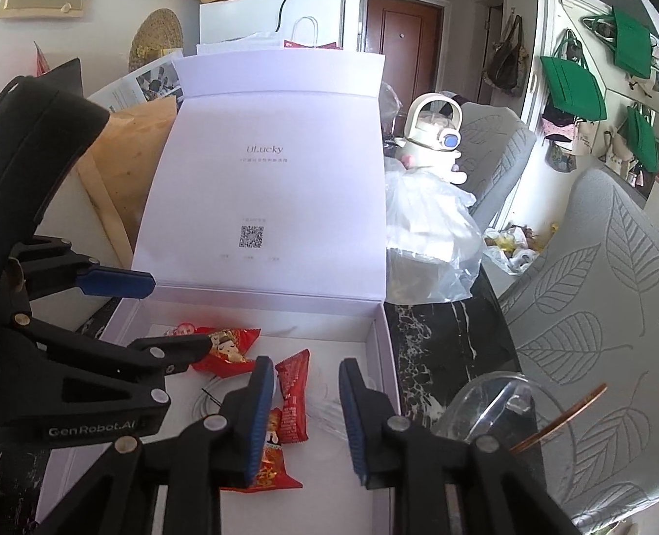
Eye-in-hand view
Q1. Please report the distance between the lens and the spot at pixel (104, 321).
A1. Roughly 25.5 cm

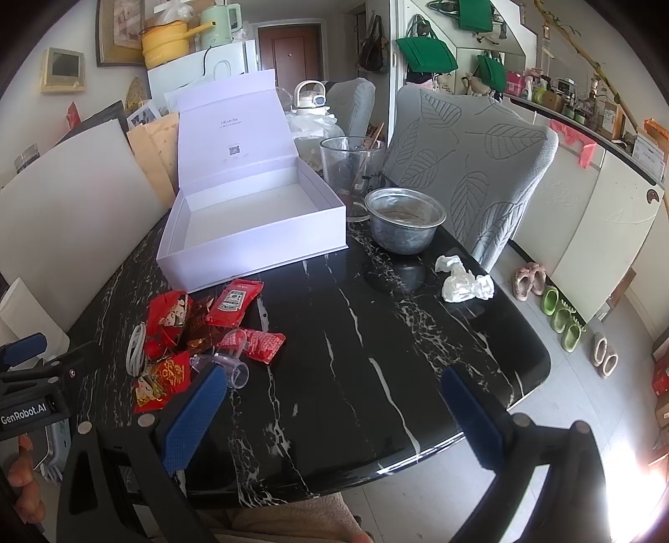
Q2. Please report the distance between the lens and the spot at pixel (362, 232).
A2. Roughly 34.3 cm

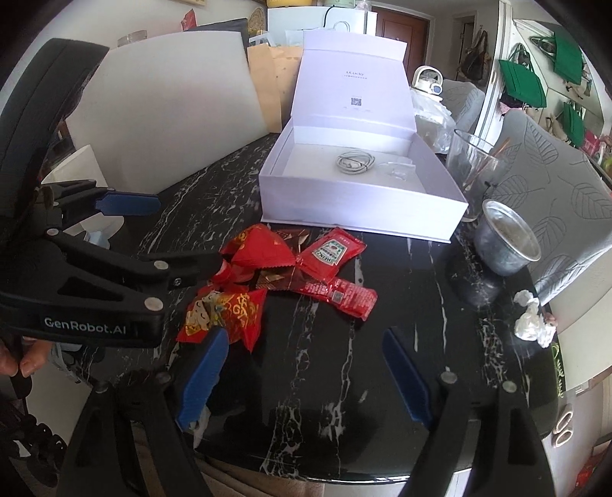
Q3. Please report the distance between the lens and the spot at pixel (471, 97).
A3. Roughly 40.4 cm

